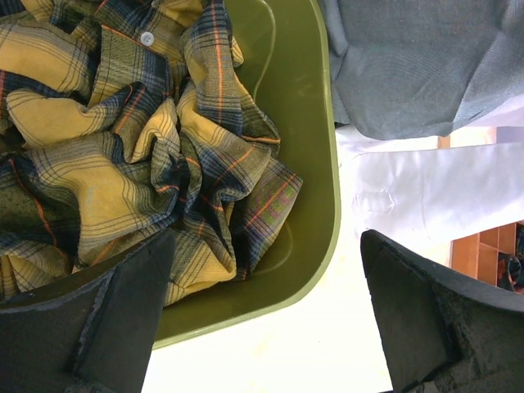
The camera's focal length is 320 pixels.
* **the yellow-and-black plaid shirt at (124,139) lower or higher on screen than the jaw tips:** higher
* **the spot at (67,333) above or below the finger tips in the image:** below
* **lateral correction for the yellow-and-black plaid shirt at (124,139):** left
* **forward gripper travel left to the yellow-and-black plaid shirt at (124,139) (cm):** 9.3
